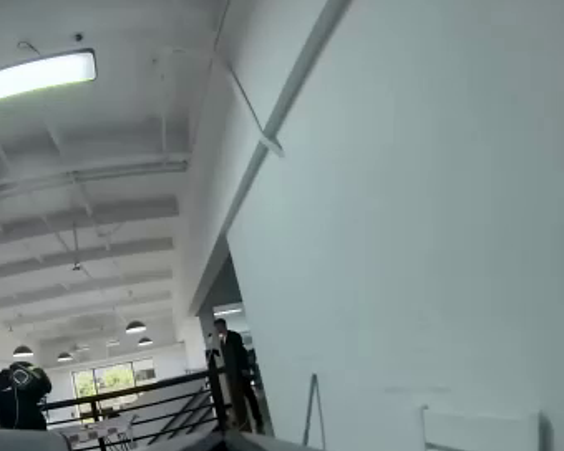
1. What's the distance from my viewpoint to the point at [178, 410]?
2.6 m
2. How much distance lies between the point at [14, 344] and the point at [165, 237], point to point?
4.5 m
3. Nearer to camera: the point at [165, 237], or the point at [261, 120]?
The point at [261, 120]
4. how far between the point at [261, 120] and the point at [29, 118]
2.2 m
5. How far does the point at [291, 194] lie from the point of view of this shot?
1.2 m
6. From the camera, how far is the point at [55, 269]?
3.3 m
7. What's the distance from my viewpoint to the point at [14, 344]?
3.2 m
